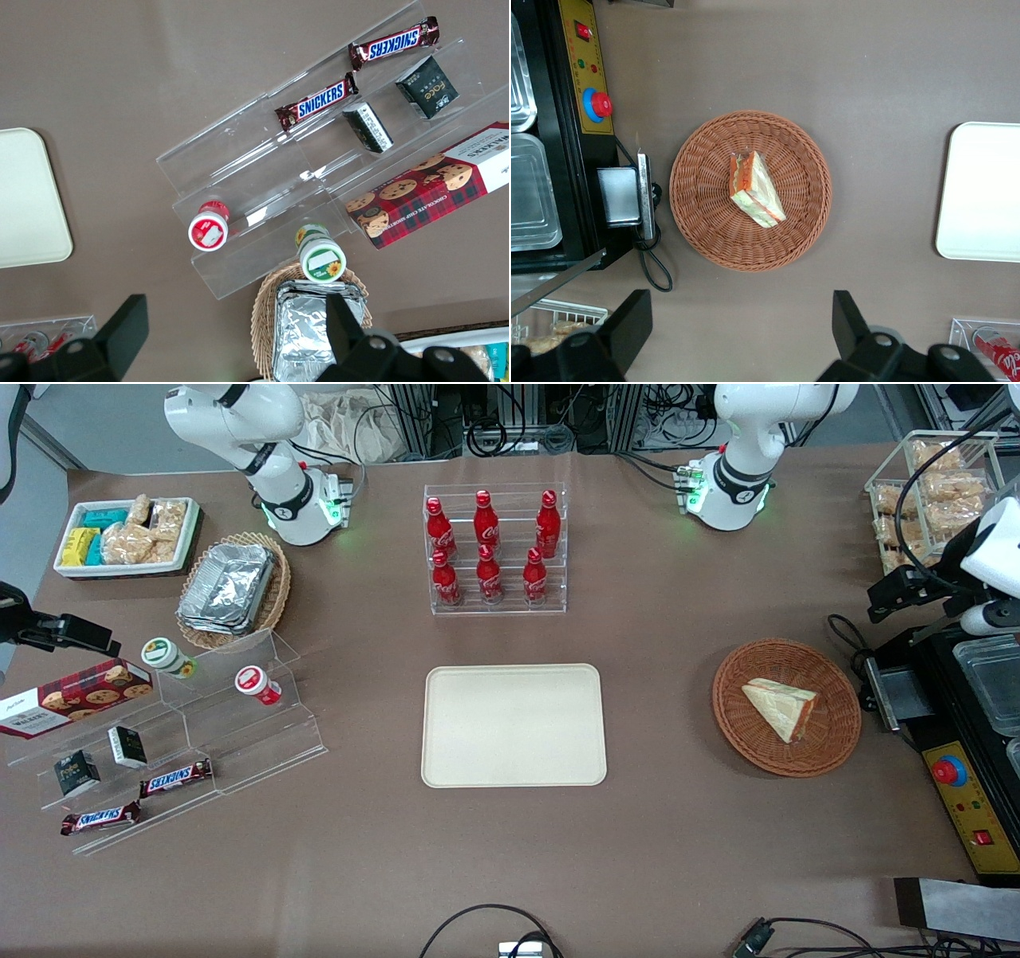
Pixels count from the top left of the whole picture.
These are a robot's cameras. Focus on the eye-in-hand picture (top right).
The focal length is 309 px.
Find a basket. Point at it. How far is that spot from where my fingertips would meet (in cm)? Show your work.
Where the fingertips would meet: at (744, 294), depth ≈ 16.3 cm
Basket: at (702, 231), depth ≈ 59.4 cm
Ahead = object depth − fingertip depth = 59.4 − 16.3 = 43.1 cm
Right of the fingertips ≈ -11.4 cm
Down from the fingertips ≈ 1.7 cm
Total distance = √(ahead² + right² + down²) = √(43.1² + (-11.4)² + 1.7²) = 44.6 cm
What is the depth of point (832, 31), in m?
0.552
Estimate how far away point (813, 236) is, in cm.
56.2
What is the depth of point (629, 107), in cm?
59.0
